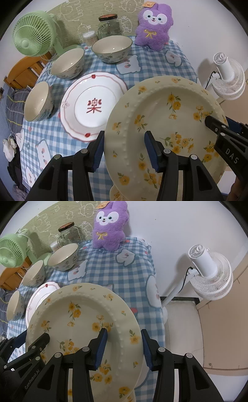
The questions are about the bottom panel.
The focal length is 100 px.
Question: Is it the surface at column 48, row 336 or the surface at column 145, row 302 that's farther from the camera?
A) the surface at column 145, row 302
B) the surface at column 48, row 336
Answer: A

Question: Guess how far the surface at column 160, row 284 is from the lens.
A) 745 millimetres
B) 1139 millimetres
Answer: A

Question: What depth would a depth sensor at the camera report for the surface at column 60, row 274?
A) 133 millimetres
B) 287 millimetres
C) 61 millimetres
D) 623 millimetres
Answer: B

